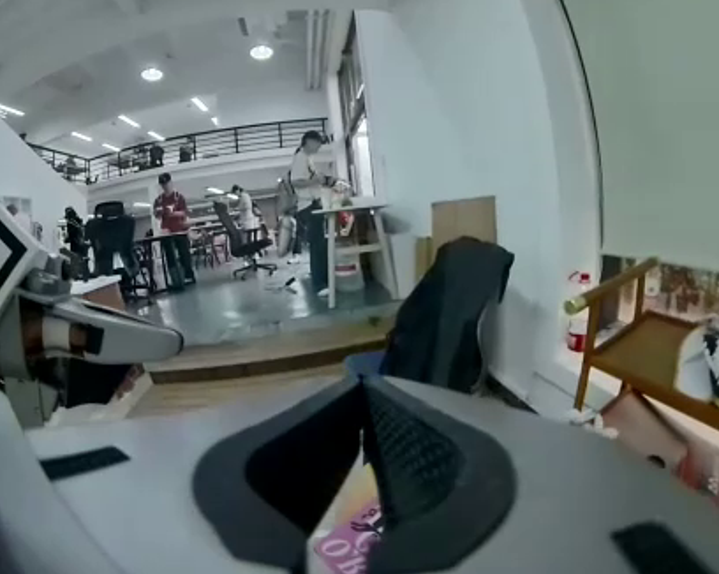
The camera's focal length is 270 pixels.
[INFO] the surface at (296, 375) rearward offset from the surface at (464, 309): 2.7 ft
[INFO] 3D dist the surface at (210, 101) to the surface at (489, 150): 19.4 ft
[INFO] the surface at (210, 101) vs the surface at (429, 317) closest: the surface at (429, 317)
